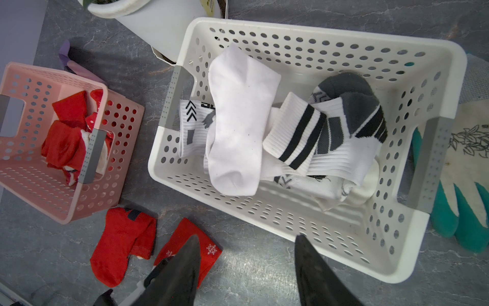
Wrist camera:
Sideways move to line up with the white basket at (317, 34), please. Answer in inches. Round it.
Right by 3 inches
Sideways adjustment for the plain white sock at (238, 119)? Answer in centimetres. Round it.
Left by 1 centimetre
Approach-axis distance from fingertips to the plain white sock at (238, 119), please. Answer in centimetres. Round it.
Approx. 14 centimetres
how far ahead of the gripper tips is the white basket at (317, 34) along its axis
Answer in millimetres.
Approx. 154 millimetres
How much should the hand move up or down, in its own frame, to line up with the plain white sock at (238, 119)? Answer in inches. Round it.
Up by 1 inch
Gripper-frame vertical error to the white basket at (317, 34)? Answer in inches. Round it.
Up by 4 inches
